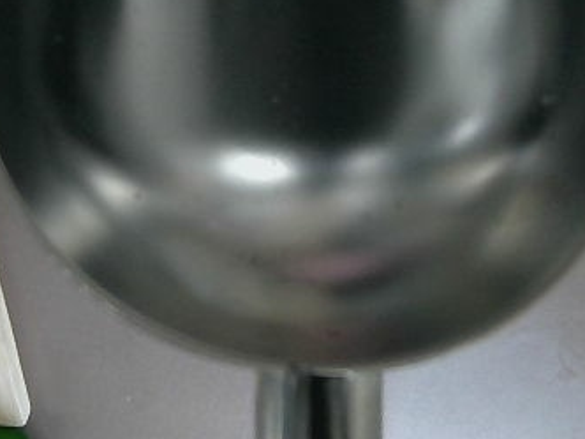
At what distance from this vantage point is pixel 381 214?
0.494ft

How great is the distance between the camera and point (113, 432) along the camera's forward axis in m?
0.52

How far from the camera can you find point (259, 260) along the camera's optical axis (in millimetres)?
144

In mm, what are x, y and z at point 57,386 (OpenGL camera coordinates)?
(-146, -104, -500)

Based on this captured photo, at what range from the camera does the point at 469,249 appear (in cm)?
16.6

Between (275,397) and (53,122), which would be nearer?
(275,397)

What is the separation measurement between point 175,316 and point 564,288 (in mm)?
347

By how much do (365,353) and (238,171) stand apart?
0.04 metres

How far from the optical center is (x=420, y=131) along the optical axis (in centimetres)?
15.7

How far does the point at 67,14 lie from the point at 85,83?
0.02 m

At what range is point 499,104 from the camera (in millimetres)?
169

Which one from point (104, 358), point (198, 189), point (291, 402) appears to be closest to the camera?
point (291, 402)

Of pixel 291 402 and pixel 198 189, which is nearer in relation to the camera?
pixel 291 402

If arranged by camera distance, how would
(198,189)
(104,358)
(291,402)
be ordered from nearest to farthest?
(291,402) < (198,189) < (104,358)

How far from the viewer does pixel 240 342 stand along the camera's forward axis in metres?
0.14

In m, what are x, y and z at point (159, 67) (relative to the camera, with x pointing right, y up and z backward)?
(-0.025, 0.029, -0.152)

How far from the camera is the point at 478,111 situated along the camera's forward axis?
16.5 cm

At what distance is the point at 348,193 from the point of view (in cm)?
14.8

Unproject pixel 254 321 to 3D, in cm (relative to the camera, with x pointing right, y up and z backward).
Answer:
(-0.7, -1.8, -14.4)

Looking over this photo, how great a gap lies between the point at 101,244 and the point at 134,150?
0.061 ft

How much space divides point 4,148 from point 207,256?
51 millimetres

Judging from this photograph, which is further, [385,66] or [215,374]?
[215,374]

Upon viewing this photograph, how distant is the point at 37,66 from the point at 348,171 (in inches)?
2.55
